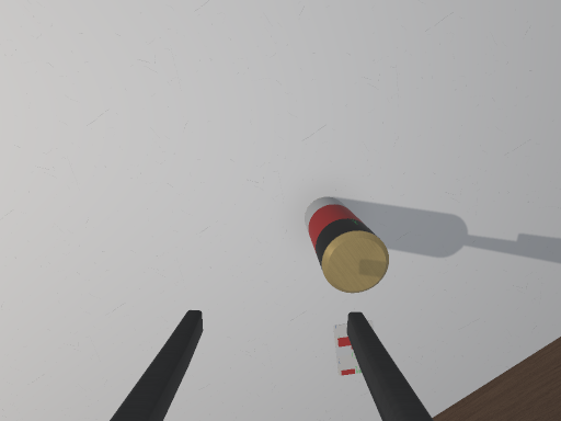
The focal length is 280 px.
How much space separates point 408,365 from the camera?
40.3cm

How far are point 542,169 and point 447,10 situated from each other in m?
0.218

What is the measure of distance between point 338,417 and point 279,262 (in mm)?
274

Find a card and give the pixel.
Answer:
(345,351)

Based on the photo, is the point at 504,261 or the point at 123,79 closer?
the point at 123,79

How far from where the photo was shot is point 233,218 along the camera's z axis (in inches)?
13.39

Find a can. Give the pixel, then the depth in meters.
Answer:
(345, 247), 0.209 meters

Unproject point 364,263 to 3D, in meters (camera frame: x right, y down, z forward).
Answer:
(0.065, 0.041, 0.212)

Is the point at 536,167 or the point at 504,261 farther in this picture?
the point at 504,261

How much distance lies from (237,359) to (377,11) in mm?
461

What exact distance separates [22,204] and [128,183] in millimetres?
131

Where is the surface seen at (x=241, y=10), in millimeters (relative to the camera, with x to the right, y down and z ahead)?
(-40, -206, 284)

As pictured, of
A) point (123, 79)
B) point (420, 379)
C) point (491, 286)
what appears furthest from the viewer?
point (420, 379)

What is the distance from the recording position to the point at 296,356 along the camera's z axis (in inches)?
15.52

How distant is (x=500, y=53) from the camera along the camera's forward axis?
0.984 ft

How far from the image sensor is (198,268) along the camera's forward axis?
1.167ft

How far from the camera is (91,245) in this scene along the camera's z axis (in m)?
0.344

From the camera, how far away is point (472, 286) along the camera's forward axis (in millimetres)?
372

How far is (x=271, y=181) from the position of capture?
329 millimetres
